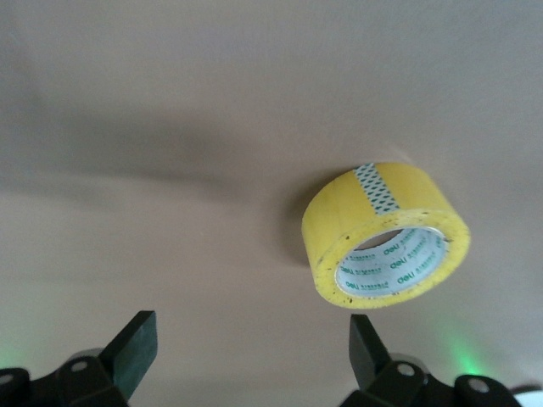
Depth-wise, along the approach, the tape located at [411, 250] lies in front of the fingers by 0.106 m.
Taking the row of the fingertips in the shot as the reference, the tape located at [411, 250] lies above it.
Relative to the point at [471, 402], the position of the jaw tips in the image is higher.
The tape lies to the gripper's right.
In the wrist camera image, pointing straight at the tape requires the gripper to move up.
